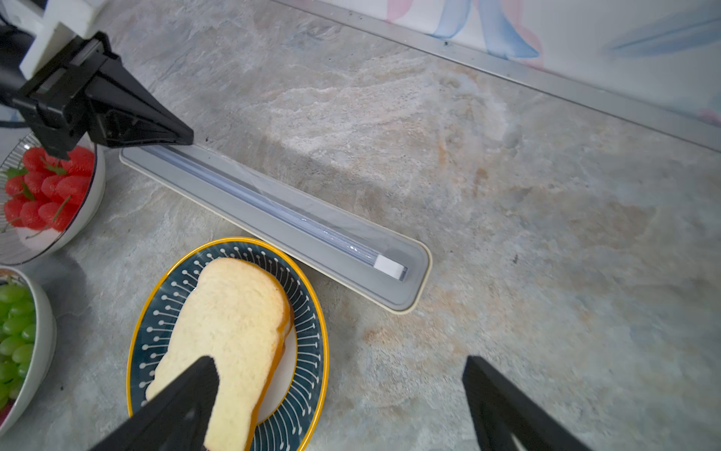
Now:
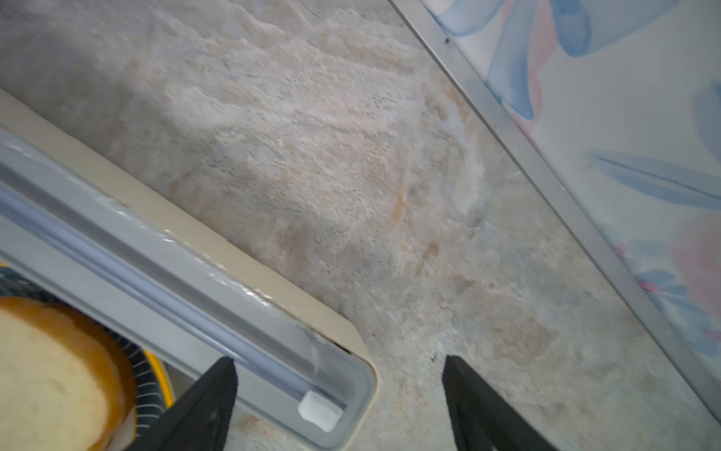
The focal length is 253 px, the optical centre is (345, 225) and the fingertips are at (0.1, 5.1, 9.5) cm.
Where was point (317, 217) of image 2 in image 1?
[383, 181]
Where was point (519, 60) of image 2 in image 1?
[502, 23]
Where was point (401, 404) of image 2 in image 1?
[497, 304]
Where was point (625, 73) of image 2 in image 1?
out of view
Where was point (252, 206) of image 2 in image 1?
[339, 188]
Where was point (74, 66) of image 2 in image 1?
[240, 151]
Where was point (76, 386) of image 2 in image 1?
[266, 291]
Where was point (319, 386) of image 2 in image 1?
[387, 256]
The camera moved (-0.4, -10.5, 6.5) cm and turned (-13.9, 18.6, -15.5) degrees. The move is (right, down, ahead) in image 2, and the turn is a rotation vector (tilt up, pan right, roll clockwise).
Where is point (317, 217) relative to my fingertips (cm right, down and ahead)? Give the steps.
Same point in image 1: (383, 181)
Lens distortion: small
Corrected for the turn = (383, 181) rotated by (13.9, -18.6, 15.5) degrees = (321, 116)
Disparity in y = 116 − 217 = -101 px
Pixels from centre = 116 − 225 = -109 px
Depth = (focal length × move down − pixels from centre × move ahead) ÷ disparity = (253 × (-10.5) − (-109) × 6.5) ÷ (-101) = (-2656.5 − (-708.5)) ÷ (-101) = -1948 ÷ (-101) = 19.3 cm
Right of the camera = (x − centre x) × depth ÷ focal length = (317 − 345) × 19.3 ÷ 253 = -2.1 cm
Down from the camera = (y − centre y) × depth ÷ focal length = (217 − 225) × 19.3 ÷ 253 = -0.6 cm
From the fingertips = (right, down, depth) − fingertips = (-2.1, -0.6, 19.3) − (0.1, 5.1, 9.5) = (-2.2, -5.7, 9.8) cm
If I closed now, would that point be between the fingertips? no
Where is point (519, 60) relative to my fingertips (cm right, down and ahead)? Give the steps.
Same point in image 1: (502, 23)
Lens distortion: small, but non-square pixels can throw off triangulation
Depth ≈ 21.0 cm
Right of the camera ≈ 14.6 cm
Down from the camera ≈ -12.8 cm
From the fingertips = (right, down, depth) − fingertips = (14.6, -12.8, 21.0) − (0.1, 5.1, 9.5) = (14.5, -17.9, 11.5) cm
If I closed now, would that point be between the fingertips? no
